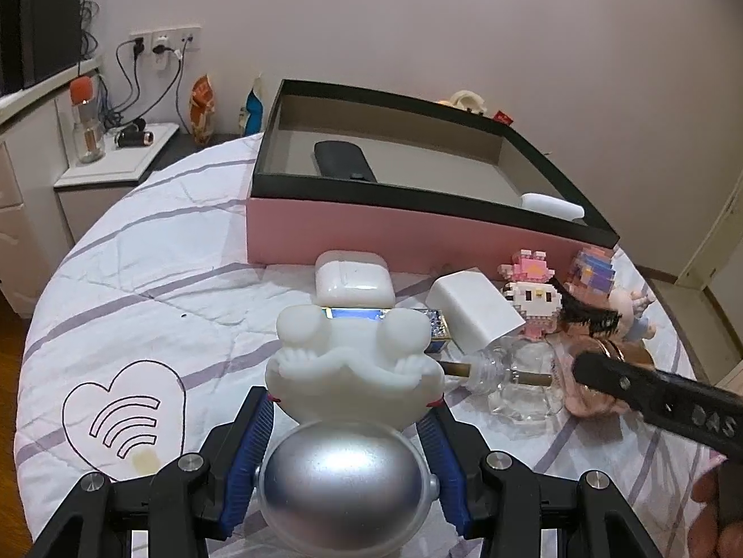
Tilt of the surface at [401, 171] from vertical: 90 deg
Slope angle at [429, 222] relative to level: 83 deg
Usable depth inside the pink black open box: 5 cm
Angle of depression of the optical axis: 42 deg
